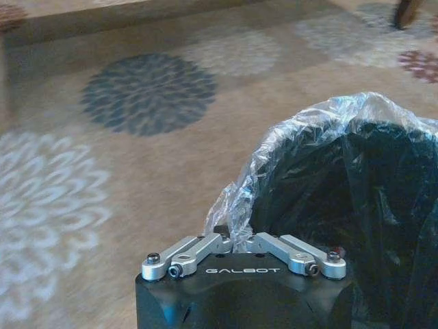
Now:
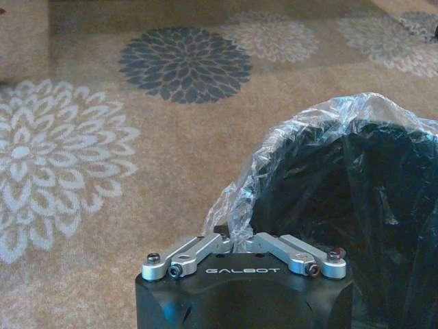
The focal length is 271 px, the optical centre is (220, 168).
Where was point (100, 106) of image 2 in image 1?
[66, 153]
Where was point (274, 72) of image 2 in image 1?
[239, 87]
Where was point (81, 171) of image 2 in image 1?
[53, 226]
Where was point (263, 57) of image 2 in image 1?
[226, 74]
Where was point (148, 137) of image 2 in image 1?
[118, 178]
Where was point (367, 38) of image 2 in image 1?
[326, 37]
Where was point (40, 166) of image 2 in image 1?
[9, 229]
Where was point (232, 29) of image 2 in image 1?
[192, 49]
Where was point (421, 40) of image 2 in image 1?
[380, 31]
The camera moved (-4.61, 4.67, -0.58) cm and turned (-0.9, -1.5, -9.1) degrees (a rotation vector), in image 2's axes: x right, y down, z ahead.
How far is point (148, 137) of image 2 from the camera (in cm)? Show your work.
Same point in image 1: (118, 178)
Lens distortion: small
Corrected for the turn = (118, 178) rotated by (0.9, 1.5, 9.1) degrees = (126, 158)
Shift in x = 126 − 148 = -22 px
Pixels from centre = 126 − 220 = -94 px
Depth = (focal length × move right − pixels from centre × move ahead) / shift = (271 × (-4.61) − (-94) × (-0.58)) / (-22) = (-1249.31 − 54.52) / (-22) = -1303.83 / (-22) = 59.3 cm
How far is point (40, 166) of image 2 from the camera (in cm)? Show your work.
Same point in image 1: (9, 229)
Lens distortion: small
Corrected for the turn = (9, 229) rotated by (0.9, 1.5, 9.1) degrees = (14, 191)
Shift in x = 14 − 40 = -26 px
Pixels from centre = 14 − 220 = -206 px
Depth = (focal length × move right − pixels from centre × move ahead) / shift = (271 × (-4.61) − (-206) × (-0.58)) / (-26) = (-1249.31 − 119.48) / (-26) = -1368.79 / (-26) = 52.6 cm
